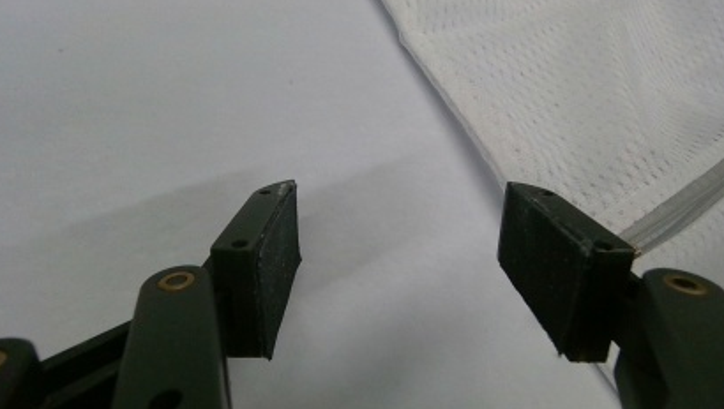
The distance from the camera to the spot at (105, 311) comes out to 0.10 m.
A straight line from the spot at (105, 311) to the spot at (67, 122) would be 0.06 m long.
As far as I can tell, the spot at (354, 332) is 0.12 m from the camera.
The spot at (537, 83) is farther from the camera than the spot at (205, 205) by 0.07 m.
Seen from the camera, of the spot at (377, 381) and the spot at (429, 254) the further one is the spot at (429, 254).
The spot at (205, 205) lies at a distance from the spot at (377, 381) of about 0.08 m.
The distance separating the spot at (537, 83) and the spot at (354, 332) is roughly 0.15 m.
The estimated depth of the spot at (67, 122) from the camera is 0.12 m.
